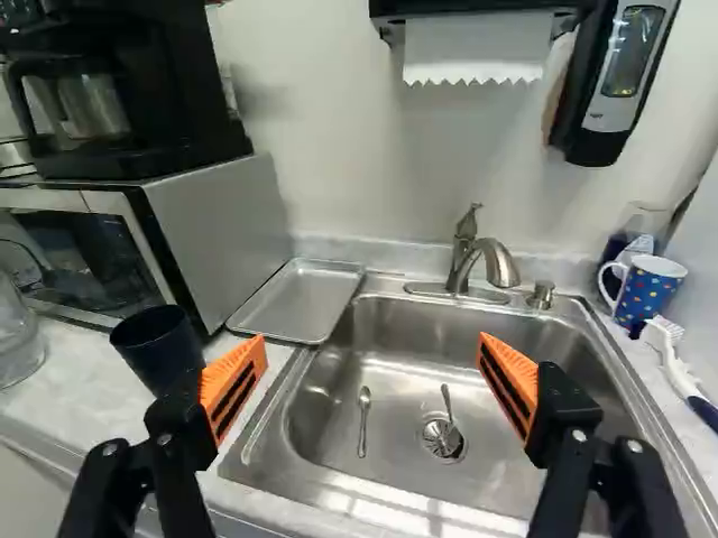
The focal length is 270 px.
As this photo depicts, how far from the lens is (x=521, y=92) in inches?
21.07

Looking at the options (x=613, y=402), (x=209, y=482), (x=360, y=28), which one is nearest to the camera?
(x=209, y=482)

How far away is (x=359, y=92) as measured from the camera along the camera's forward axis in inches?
23.58

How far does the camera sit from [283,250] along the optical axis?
759mm

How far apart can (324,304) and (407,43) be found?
517 millimetres

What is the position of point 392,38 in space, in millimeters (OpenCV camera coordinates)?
(39, -430, 467)

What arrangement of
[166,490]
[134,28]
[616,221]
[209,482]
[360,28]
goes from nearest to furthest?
[166,490] → [209,482] → [134,28] → [360,28] → [616,221]

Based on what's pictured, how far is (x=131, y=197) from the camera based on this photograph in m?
0.359

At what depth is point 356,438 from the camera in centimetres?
59.3

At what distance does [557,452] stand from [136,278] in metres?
0.577

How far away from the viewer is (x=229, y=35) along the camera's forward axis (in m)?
0.590

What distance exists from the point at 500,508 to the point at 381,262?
1.946 feet

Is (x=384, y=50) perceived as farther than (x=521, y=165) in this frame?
No

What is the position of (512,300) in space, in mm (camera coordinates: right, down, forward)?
(352, 51, 660)

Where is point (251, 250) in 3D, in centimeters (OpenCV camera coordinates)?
(-27.7, -7.0, 62.7)

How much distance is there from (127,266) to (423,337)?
630 mm

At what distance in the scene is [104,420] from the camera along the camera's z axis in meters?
0.413

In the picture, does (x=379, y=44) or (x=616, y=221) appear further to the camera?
(x=616, y=221)

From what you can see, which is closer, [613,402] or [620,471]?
[620,471]

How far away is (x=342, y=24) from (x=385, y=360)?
78.2 centimetres

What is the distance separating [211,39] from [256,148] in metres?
0.256

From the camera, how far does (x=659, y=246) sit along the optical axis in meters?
0.563

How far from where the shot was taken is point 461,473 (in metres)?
0.536
